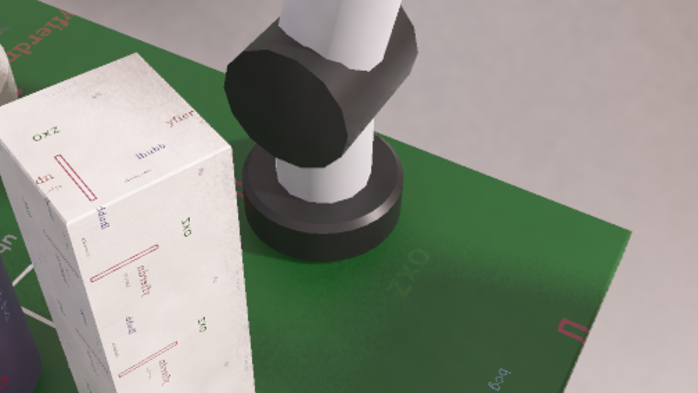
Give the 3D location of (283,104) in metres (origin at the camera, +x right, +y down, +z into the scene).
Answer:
(-0.035, -0.050, 0.502)

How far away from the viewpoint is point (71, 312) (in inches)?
15.74

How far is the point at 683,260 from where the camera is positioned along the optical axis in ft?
4.709

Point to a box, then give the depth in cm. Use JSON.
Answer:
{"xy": [135, 259], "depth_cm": 35.6}

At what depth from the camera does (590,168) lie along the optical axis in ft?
5.172

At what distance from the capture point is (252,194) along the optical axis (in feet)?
1.885

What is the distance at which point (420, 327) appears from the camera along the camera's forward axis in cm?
54.9

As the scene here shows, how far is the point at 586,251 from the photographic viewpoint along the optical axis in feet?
1.945

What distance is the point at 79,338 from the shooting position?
41.5 cm

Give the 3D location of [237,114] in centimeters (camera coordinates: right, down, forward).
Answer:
(-6.3, -4.7, 52.8)

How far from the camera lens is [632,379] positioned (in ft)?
4.201
